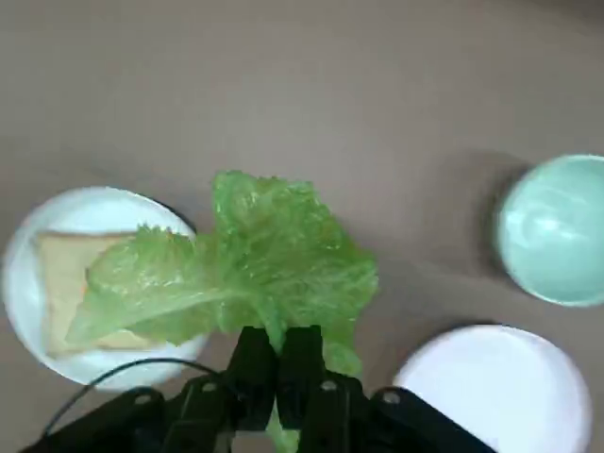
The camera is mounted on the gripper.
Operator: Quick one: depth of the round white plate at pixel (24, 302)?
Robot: 32.9 centimetres
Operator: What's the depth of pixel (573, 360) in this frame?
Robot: 35.6 centimetres
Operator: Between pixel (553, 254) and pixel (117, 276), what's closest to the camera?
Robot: pixel (117, 276)
